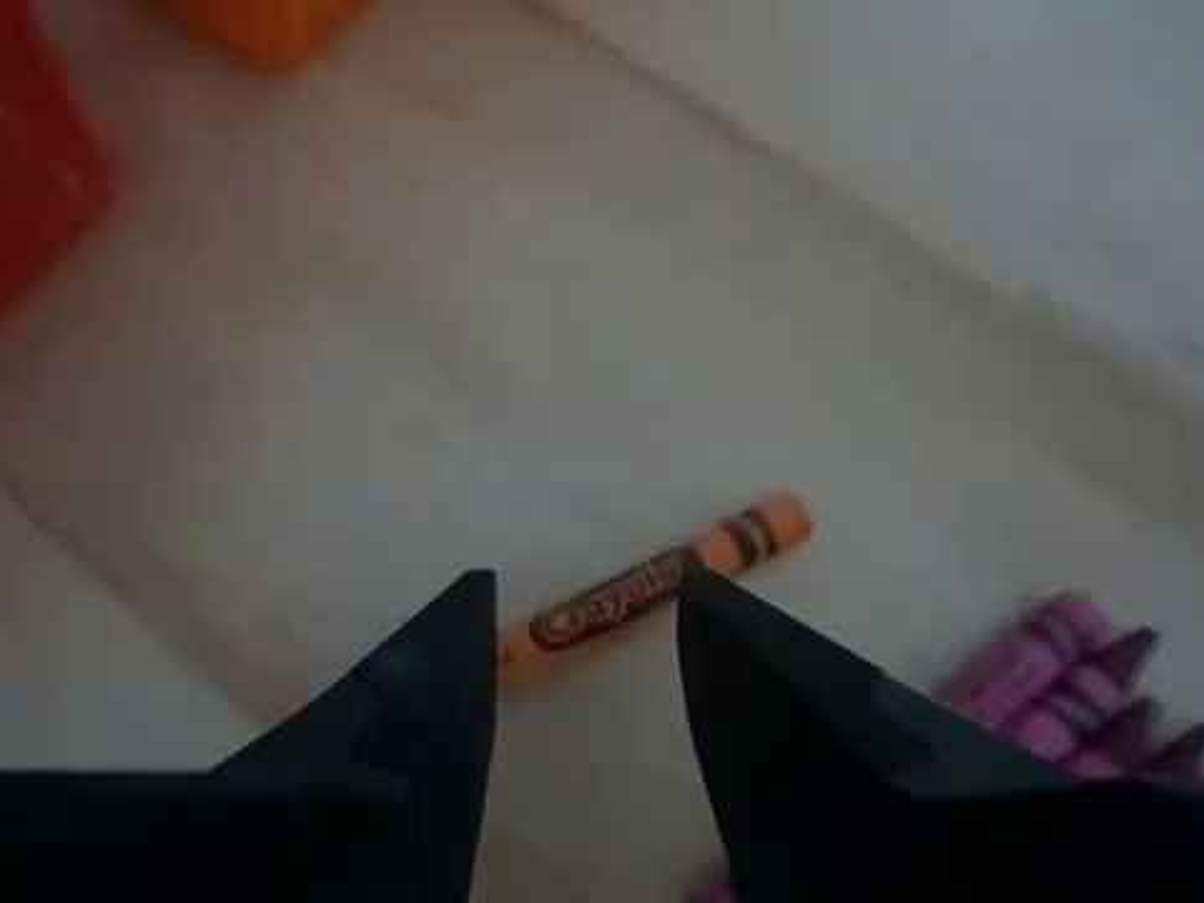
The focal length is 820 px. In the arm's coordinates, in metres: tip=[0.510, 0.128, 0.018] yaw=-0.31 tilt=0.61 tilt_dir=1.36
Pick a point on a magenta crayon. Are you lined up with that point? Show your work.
Magenta crayon: at (1024, 660)
Spot straight below the gripper: (592, 604)
Error right in the picture ≈ 0.067 m
Error up in the picture ≈ -0.009 m
Picture right, in the arm's axes = (cos(yaw), sin(yaw)) = (cos(-0.31), sin(-0.31)) = (0.952, -0.305)
Picture up, in the arm's axes = (-sin(yaw), cos(yaw)) = (0.305, 0.952)
Move = error right × picture right + error up × picture up = 0.067 × (0.952, -0.305) + (-0.009) × (0.305, 0.952) = (0.061, -0.029) m
Target = tip + move = (0.510, 0.128) + (0.061, -0.029) = (0.571, 0.099) m
Distance to move = √(0.061² + (-0.029)²) = 0.068 m
Lined up (within 0.02 m)? 0.068 ≥ 0.02, so no
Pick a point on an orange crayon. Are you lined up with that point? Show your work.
Orange crayon: at (550, 640)
Spot straight below the gripper: (592, 604)
Error right in the picture ≈ -0.008 m
Error up in the picture ≈ -0.006 m
Picture right, in the arm's axes = (cos(yaw), sin(yaw)) = (cos(-0.31), sin(-0.31)) = (0.952, -0.305)
Picture up, in the arm's axes = (-sin(yaw), cos(yaw)) = (0.305, 0.952)
Move = error right × picture right + error up × picture up = -0.008 × (0.952, -0.305) + (-0.006) × (0.305, 0.952) = (-0.009, -0.003) m
Target = tip + move = (0.510, 0.128) + (-0.009, -0.003) = (0.501, 0.125) m
Distance to move = √((-0.009)² + (-0.003)²) = 0.009 m
Lined up (within 0.02 m)? 0.009 < 0.02, so yes
